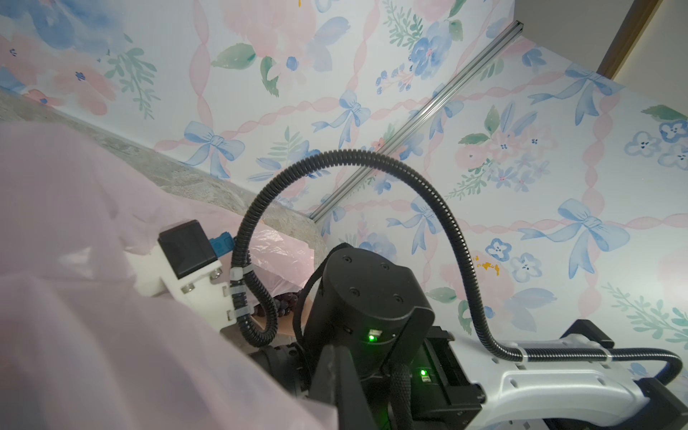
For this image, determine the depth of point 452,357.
approximately 0.192 m
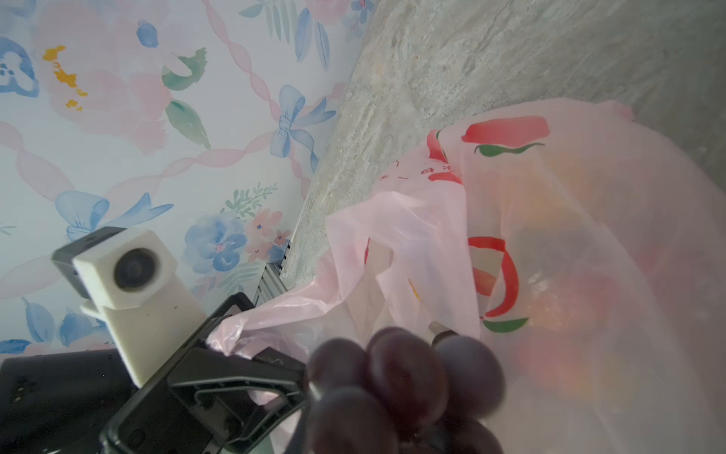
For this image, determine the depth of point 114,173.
approximately 0.424 m
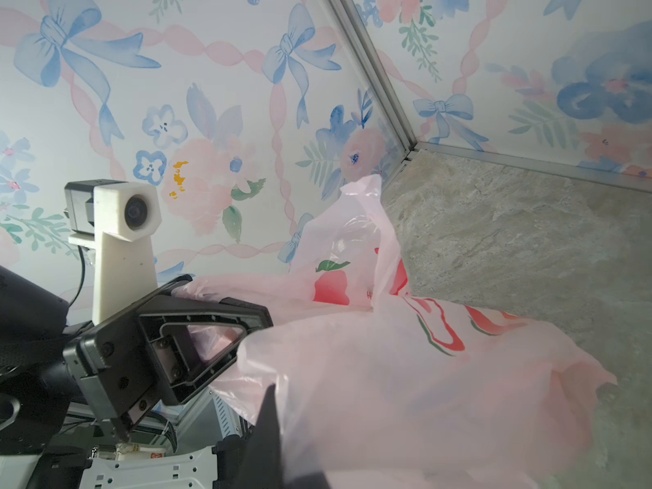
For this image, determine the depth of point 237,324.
approximately 0.157 m
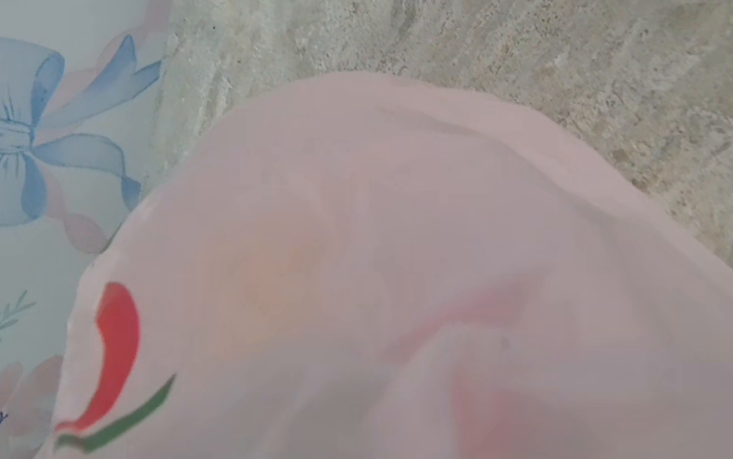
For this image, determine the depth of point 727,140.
approximately 0.195 m
